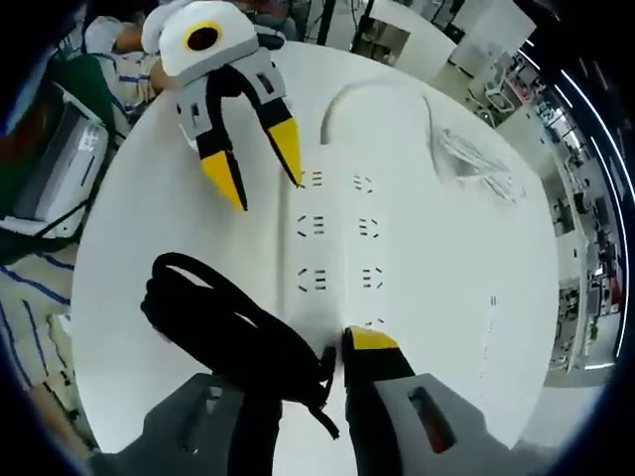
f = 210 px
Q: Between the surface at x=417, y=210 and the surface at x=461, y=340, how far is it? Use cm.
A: Around 18.6 centimeters.
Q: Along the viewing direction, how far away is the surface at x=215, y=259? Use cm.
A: Around 17.9 centimeters.
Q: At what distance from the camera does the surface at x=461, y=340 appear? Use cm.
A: Around 20.2 centimeters.
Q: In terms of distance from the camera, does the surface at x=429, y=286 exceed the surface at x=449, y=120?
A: Nope.
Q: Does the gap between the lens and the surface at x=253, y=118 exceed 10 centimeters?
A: Yep.
